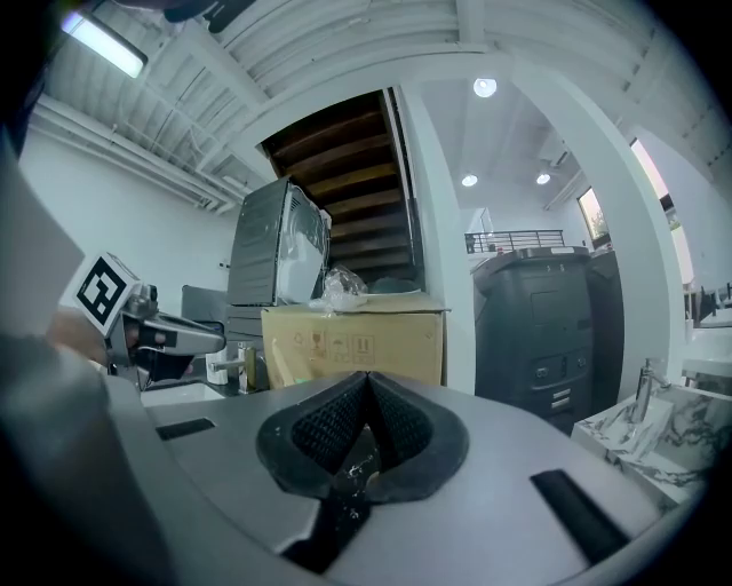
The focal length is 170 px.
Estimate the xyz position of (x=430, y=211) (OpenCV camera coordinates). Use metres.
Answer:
(0.275, -0.344, 0.696)

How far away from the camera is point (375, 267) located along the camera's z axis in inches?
92.31

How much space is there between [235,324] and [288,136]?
1.808 metres

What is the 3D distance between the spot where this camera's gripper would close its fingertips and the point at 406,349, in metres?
0.271

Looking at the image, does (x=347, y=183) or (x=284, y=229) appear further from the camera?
(x=347, y=183)

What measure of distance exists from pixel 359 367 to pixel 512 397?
662mm

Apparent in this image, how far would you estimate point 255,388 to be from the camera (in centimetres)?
46.3

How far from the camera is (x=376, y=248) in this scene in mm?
2115

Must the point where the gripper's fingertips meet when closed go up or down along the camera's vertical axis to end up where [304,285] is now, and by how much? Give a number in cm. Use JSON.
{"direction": "up", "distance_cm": 7.7}

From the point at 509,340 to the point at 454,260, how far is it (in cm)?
40.4

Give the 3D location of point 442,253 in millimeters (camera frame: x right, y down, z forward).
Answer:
(258, -125, 568)

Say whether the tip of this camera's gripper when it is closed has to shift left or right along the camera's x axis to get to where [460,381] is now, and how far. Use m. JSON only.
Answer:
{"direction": "right", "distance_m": 0.307}

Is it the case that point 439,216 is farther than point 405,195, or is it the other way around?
point 405,195

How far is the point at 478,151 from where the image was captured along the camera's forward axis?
10.234 ft

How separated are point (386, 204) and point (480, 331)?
151.1 centimetres

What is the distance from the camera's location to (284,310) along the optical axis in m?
0.514

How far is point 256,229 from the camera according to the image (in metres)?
0.968

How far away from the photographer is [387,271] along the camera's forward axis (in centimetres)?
240.4

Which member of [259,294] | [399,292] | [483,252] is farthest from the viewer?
[483,252]

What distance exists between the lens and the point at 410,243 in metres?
1.972

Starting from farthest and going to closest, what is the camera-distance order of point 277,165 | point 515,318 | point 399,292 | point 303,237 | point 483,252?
point 483,252
point 277,165
point 399,292
point 303,237
point 515,318

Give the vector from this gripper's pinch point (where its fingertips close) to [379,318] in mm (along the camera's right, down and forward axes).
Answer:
(31, 9, 257)

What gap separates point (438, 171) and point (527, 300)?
2.081ft

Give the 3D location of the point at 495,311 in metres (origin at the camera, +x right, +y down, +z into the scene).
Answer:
(0.537, 0.094, 0.627)

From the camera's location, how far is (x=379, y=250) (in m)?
2.152

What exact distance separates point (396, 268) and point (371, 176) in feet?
3.960

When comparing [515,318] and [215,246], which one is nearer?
[515,318]
